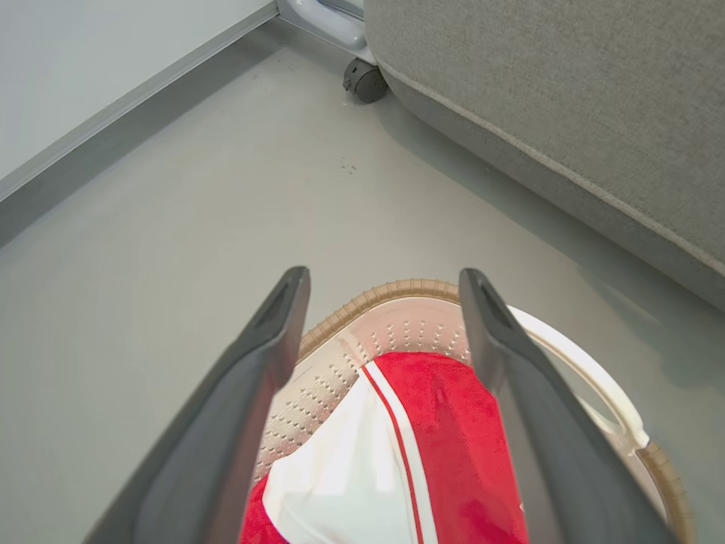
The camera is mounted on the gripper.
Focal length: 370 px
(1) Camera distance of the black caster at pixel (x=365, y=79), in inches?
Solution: From the lens, the black caster at pixel (x=365, y=79) is about 19.1 inches away.
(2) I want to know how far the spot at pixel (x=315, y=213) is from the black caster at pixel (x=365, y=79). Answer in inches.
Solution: The segment joining the spot at pixel (x=315, y=213) and the black caster at pixel (x=365, y=79) has a length of 7.9 inches.
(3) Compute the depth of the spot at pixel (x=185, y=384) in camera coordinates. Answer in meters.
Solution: Looking through the camera, the spot at pixel (x=185, y=384) is about 0.369 meters away.
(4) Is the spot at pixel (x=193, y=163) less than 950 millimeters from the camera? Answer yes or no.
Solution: yes
